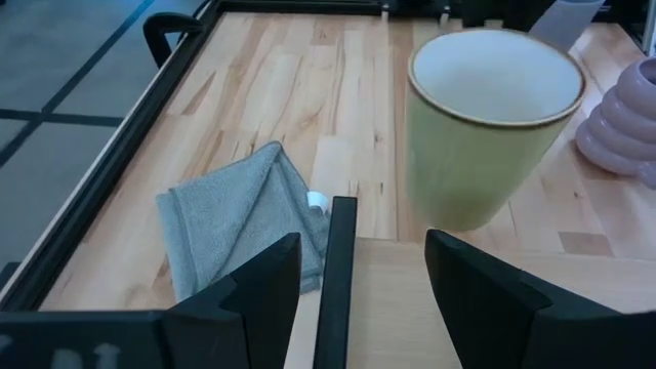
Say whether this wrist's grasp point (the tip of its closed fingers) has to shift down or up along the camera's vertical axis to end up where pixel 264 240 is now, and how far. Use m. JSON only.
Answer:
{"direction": "down", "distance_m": 0.033}

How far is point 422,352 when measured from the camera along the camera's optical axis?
5.57 inches

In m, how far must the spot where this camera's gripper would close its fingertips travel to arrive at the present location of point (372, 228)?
0.240

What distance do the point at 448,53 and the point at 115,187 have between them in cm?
37.8

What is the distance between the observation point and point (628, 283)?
15.5 cm

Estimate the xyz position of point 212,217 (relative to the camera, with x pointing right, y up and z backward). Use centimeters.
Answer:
(-12.0, -3.0, -33.5)

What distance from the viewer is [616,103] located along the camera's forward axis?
34.3cm

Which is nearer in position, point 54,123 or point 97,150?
point 97,150

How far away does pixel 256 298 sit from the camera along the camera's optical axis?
0.064m

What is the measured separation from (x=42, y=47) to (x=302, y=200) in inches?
106.13

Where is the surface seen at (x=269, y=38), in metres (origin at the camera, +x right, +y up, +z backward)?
(-0.109, 0.261, -0.578)

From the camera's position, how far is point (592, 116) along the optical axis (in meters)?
0.378

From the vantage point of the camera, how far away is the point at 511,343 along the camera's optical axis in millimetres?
63

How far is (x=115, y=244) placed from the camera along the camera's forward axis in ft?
1.111

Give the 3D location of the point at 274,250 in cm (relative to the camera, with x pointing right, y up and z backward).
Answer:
(-1.5, -1.7, -9.0)

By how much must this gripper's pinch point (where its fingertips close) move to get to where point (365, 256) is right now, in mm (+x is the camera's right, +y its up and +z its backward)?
(7, -16, -59)

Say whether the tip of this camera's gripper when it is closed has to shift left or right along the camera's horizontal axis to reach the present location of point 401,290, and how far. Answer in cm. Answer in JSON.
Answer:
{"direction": "right", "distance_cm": 2.3}

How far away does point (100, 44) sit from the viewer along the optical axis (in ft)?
7.012

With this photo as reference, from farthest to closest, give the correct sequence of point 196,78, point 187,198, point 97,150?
point 97,150 > point 196,78 > point 187,198

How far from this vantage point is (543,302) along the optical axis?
0.060 m

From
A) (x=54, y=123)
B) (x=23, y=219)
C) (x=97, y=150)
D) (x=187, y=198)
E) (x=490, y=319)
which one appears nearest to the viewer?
(x=490, y=319)

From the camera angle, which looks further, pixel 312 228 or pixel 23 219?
pixel 23 219

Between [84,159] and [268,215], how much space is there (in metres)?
1.619

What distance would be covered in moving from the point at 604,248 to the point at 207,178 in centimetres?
41.4

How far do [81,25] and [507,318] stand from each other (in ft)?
10.073

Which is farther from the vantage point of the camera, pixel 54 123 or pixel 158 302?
pixel 54 123

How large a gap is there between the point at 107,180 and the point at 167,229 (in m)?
0.120
